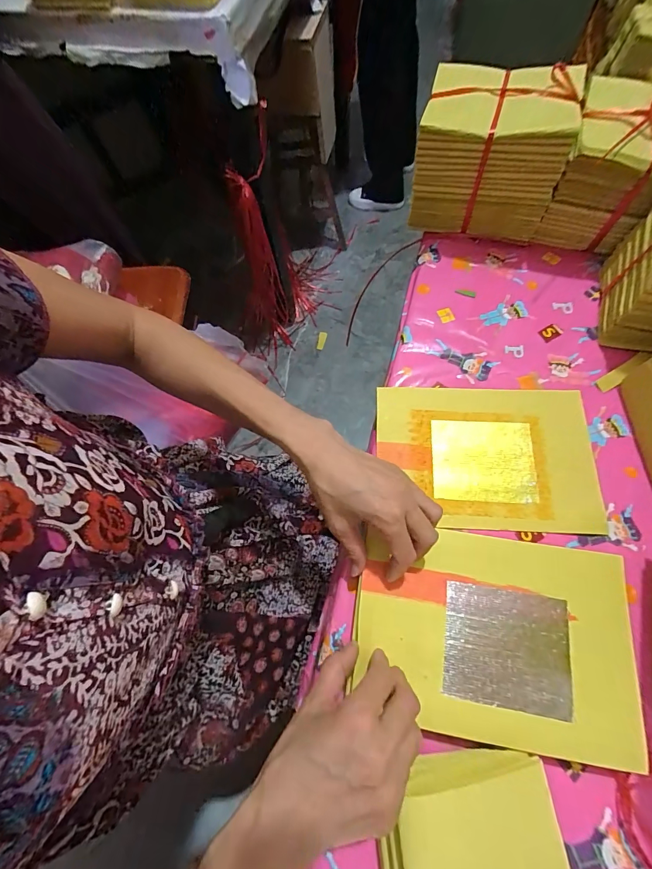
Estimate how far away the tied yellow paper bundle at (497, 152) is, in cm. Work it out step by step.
Endpoints: (497, 68), (497, 239)
Physical size ≈ 21.2 cm
Apparent size = 239 − 68 = 171 px
Focal length ≈ 370 px
Depth = focal length × physical size ÷ apparent size = 370 × 21.2 ÷ 171 = 45.9 cm
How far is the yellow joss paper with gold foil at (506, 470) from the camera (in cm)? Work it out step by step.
Endpoints: (376, 455), (594, 459)
Physical size ≈ 23.6 cm
Apparent size = √((594 − 376)² + (459 − 455)²) = 218 px
Depth = focal length × physical size ÷ apparent size = 370 × 23.6 ÷ 218 = 40.1 cm
